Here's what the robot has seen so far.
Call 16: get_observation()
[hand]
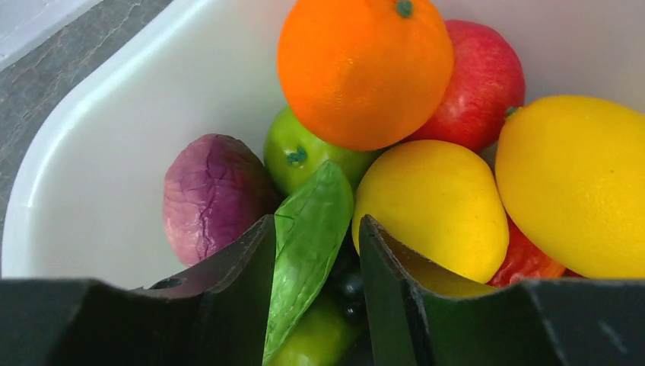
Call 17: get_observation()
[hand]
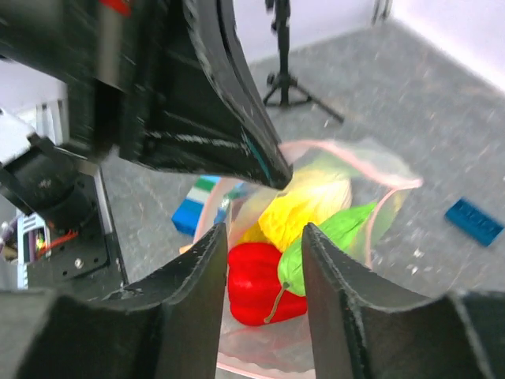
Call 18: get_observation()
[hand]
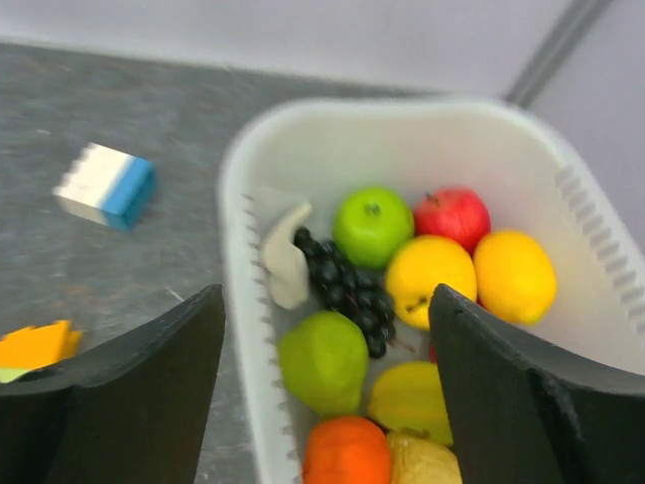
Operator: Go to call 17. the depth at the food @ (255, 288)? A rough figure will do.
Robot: 30 centimetres
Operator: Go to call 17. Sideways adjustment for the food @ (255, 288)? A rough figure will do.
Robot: 1 centimetre left
